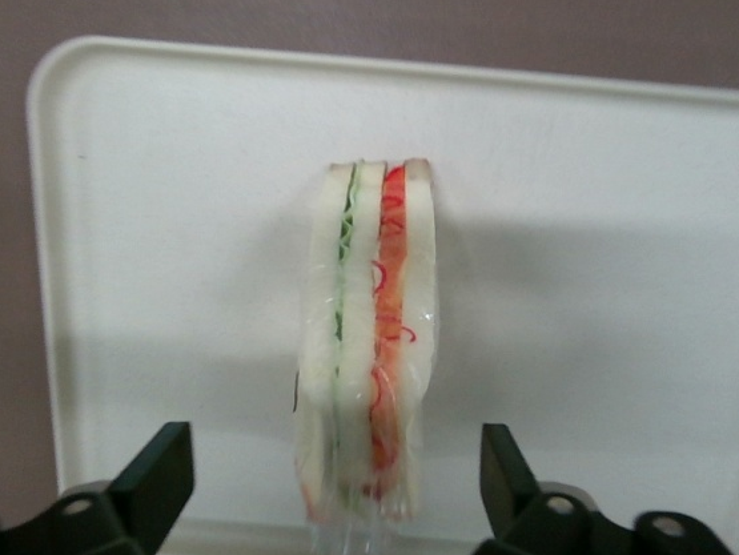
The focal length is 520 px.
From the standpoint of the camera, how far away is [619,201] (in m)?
0.238

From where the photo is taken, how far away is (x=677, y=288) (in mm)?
247

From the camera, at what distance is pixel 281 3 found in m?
0.224

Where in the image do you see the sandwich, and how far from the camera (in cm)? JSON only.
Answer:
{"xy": [362, 341], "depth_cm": 17.5}

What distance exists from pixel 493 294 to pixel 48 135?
223mm

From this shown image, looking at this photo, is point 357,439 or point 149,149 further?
point 149,149

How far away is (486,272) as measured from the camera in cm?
24.9

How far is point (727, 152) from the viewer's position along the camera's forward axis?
0.230 meters

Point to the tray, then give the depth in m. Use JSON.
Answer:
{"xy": [589, 208], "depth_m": 0.239}

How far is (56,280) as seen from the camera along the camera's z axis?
25.9cm

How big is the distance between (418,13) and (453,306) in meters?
0.135

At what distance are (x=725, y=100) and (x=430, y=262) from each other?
156mm

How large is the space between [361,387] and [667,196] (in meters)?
0.173

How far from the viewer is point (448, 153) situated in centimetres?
23.5

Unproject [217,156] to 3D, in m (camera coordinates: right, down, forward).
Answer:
(-0.070, -0.056, 0.240)

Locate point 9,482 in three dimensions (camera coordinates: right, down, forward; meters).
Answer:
(-0.201, 0.115, 0.294)

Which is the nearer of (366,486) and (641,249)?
(366,486)

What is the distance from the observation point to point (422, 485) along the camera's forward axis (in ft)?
0.923

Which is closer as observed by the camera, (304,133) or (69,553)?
(69,553)
